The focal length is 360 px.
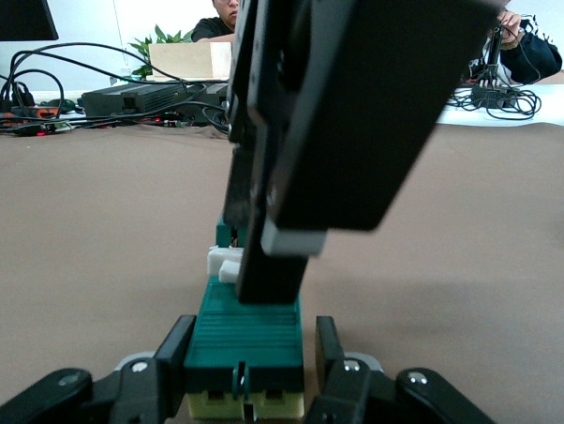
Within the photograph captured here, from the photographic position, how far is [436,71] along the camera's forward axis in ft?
0.257

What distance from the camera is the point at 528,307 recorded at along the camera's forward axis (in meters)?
0.191

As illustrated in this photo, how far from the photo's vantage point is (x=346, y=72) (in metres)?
0.078

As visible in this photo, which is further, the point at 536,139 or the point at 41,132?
the point at 41,132

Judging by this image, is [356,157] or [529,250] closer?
[356,157]

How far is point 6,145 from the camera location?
0.543m

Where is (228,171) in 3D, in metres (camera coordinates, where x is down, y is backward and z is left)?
(-0.046, -0.412, 0.061)

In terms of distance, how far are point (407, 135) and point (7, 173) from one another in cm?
48.9

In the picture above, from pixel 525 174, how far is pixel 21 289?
456 mm

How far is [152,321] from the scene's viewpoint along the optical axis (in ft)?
0.627

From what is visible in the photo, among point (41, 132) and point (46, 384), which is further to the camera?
point (41, 132)

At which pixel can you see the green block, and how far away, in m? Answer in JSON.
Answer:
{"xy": [248, 335], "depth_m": 0.138}

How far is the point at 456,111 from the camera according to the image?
77.1 centimetres

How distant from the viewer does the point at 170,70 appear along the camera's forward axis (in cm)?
110.7

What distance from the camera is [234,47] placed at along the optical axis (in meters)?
0.158

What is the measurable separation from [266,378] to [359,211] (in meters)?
0.069

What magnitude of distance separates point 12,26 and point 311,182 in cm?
86.0

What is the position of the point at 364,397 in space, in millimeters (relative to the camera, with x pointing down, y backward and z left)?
(51, -98, -23)
